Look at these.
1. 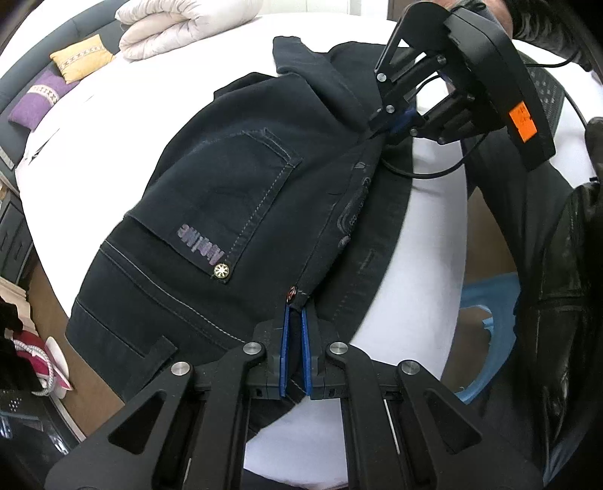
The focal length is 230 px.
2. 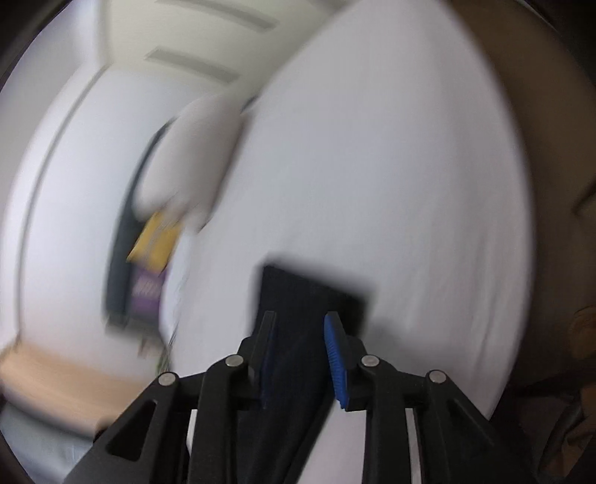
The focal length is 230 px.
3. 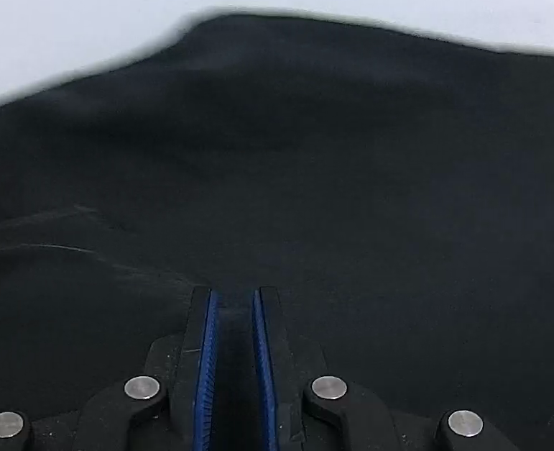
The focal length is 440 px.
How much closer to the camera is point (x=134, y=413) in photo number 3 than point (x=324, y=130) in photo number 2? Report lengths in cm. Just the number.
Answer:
23.8
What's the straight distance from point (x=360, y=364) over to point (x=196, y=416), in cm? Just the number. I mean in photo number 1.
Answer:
6.2
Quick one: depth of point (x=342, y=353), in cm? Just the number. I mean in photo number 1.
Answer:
8.1
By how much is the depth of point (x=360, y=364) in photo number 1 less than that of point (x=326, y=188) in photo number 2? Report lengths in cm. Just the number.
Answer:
18.8
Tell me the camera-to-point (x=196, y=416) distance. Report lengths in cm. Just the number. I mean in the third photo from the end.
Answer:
6.1
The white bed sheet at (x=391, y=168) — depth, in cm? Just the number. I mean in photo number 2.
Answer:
18.8
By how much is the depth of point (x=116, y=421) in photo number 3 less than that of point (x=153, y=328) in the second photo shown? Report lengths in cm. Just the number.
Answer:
152.7
